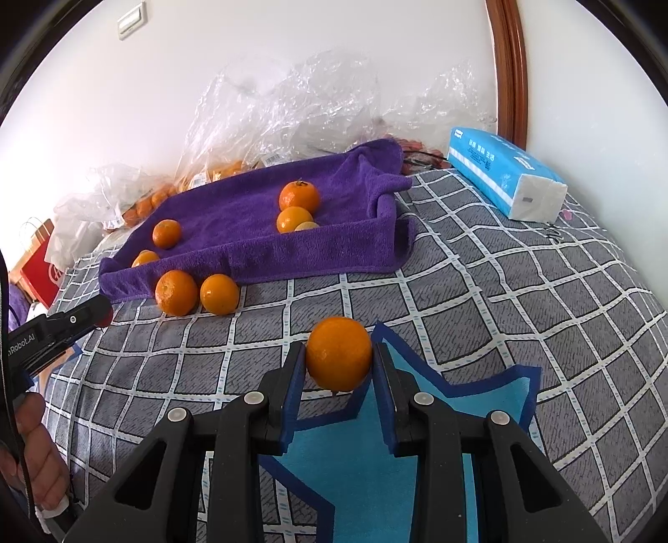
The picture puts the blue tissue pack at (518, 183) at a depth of one hundred eighty-five millimetres.
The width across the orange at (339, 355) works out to twenty-nine millimetres.
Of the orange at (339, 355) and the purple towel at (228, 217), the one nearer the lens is the orange.
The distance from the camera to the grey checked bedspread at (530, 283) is one hundred fifty-five millimetres.
